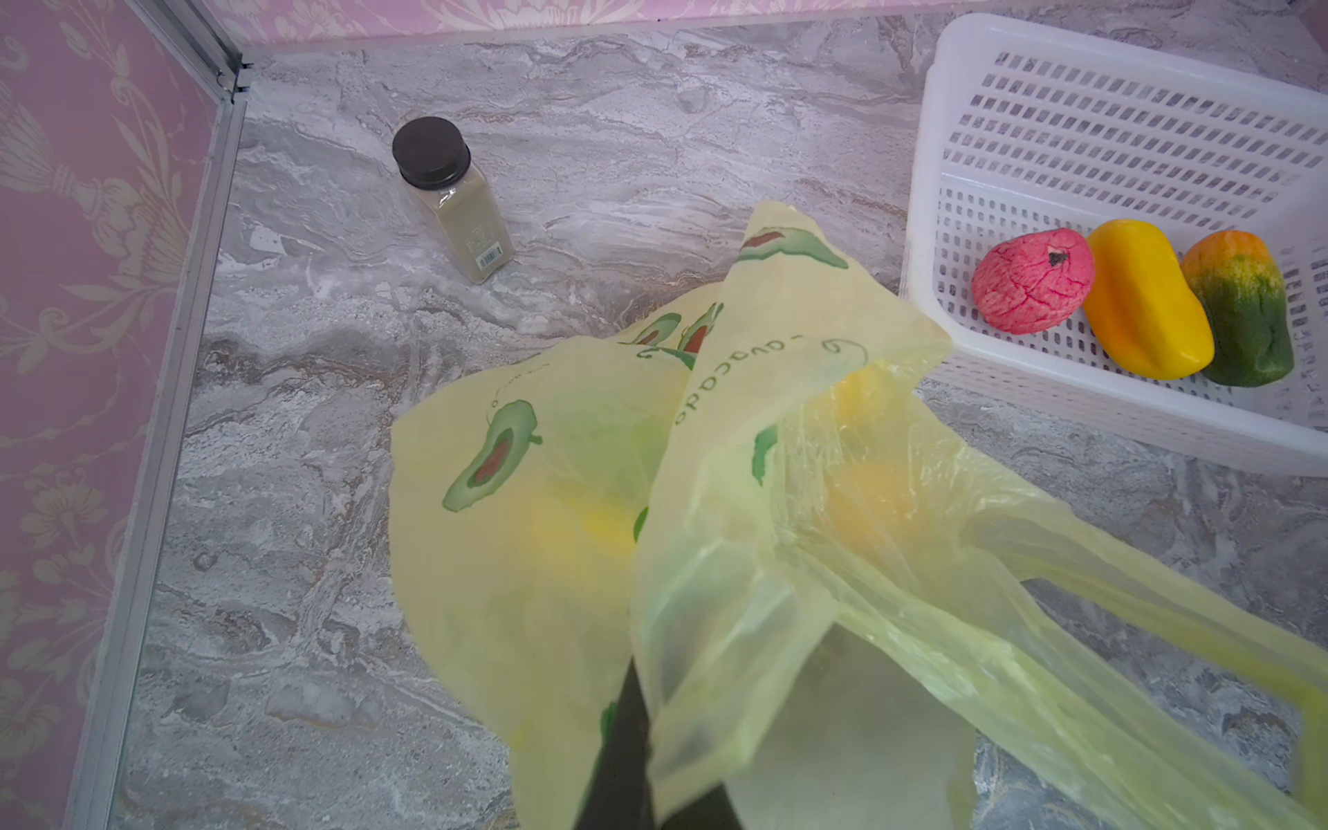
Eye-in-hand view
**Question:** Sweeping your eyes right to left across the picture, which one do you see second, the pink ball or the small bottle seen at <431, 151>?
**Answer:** the small bottle

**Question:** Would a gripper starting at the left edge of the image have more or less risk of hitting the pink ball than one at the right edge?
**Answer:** less

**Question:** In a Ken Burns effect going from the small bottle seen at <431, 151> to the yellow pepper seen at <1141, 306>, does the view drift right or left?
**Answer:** right

